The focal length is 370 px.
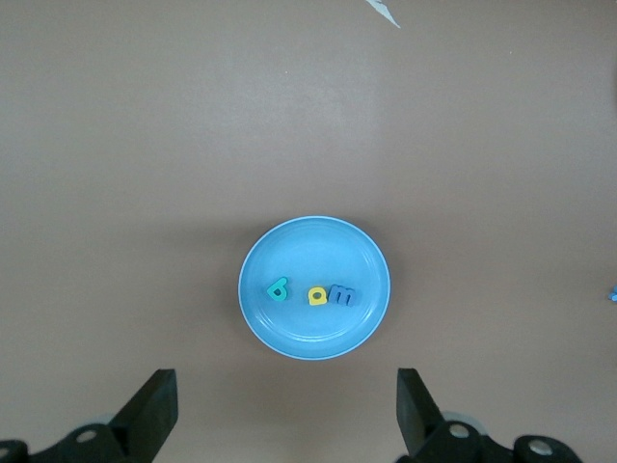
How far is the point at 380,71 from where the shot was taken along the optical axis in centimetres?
46.0

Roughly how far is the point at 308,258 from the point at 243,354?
16.6 cm

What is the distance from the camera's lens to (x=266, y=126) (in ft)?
1.526

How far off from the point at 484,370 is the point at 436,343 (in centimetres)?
9.0

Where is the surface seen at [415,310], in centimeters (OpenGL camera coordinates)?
(14.6, -10.5, -52.5)

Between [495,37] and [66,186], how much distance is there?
567 millimetres

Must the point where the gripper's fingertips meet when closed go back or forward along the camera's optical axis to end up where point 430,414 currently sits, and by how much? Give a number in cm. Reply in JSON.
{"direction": "back", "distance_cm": 4.9}

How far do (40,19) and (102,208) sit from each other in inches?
8.77

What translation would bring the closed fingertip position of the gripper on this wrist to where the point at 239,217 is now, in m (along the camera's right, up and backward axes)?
(-0.083, 0.086, -0.322)

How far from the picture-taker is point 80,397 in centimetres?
52.4

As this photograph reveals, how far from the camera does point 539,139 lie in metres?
0.487

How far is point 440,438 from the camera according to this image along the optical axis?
10.2 cm

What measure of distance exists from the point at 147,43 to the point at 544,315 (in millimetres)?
642

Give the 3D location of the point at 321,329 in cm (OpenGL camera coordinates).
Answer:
(1.4, -12.9, -51.5)

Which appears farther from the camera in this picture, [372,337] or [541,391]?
[541,391]

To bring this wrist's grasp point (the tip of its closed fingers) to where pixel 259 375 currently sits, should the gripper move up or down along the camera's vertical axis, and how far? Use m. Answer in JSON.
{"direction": "down", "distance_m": 0.137}

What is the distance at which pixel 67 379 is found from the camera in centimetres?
51.7

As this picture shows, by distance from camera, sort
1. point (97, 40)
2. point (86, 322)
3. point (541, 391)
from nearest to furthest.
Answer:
point (97, 40), point (86, 322), point (541, 391)

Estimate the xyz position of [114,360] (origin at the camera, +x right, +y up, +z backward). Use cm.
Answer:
(-27.4, -17.3, -51.5)

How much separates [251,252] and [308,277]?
0.282 feet

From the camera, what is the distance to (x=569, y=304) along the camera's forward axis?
0.537 metres

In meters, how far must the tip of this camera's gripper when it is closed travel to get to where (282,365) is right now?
0.387

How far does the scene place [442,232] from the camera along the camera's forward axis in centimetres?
50.5

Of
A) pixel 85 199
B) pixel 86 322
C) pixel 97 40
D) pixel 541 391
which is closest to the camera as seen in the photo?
pixel 97 40

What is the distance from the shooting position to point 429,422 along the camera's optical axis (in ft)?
0.373

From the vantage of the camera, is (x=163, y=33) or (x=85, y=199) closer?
(x=163, y=33)

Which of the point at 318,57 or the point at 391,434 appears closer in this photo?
the point at 318,57
